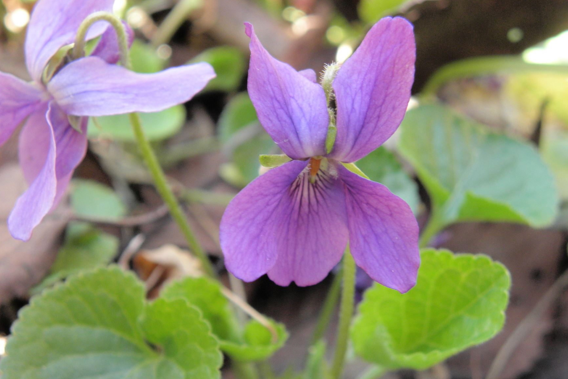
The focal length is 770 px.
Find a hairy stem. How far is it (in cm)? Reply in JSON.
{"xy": [168, 193], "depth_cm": 7.2}
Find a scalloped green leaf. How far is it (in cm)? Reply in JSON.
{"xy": [433, 312], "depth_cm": 7.1}
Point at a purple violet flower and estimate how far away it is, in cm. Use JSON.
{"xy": [318, 179], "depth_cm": 6.1}
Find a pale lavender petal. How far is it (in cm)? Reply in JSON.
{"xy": [124, 88], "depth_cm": 6.0}
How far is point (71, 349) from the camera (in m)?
0.07
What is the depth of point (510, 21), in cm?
10.2
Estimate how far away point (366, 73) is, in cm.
5.5
